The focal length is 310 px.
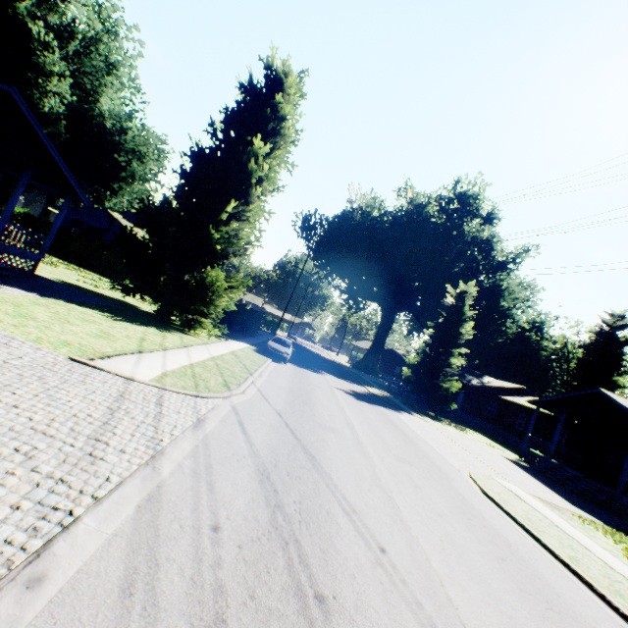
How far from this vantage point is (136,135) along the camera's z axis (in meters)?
25.6

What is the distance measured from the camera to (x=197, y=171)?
718 inches

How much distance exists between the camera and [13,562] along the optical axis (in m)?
2.53

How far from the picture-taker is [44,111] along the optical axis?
831 inches

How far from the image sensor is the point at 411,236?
2004 inches

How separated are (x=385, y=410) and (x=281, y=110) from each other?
19.6 m

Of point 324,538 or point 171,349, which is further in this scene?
point 171,349

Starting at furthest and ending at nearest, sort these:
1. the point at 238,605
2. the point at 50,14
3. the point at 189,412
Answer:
the point at 50,14, the point at 189,412, the point at 238,605

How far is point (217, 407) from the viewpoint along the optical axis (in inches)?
316

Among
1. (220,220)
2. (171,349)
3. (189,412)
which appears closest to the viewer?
(189,412)

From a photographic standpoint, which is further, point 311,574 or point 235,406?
point 235,406

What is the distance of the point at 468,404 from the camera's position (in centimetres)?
3766

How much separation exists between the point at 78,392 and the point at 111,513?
3.17m

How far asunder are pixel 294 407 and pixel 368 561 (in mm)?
7118

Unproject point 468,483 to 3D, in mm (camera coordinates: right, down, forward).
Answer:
(5391, 5904, 10953)

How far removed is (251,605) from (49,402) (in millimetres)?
4340

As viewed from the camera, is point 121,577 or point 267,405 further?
point 267,405

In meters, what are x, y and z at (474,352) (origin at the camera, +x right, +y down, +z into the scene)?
(28.69, 6.93, 56.16)

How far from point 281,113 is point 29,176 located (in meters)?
13.8

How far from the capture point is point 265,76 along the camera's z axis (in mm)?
18797

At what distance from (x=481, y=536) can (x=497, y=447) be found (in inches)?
890

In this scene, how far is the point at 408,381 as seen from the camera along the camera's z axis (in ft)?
103

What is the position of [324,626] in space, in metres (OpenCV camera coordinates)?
(0.10, 3.14, 3.15)
